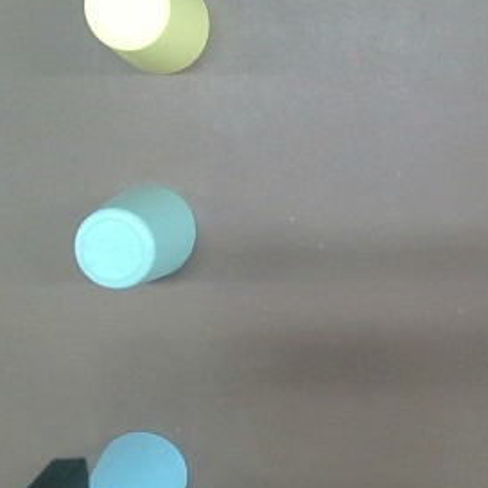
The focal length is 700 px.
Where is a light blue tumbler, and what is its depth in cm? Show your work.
Position in the image: (137, 237)
Endpoints: (115, 198), (155, 279)
Apparent size = √((155 - 115)² + (279 - 198)²) = 90 px
Physical size ≈ 6.3 cm
Depth = focal length · physical size / apparent size = 700 · 6.3 / 90 = 49.0 cm
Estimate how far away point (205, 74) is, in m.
0.54
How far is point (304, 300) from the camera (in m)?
0.57
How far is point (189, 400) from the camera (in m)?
0.58
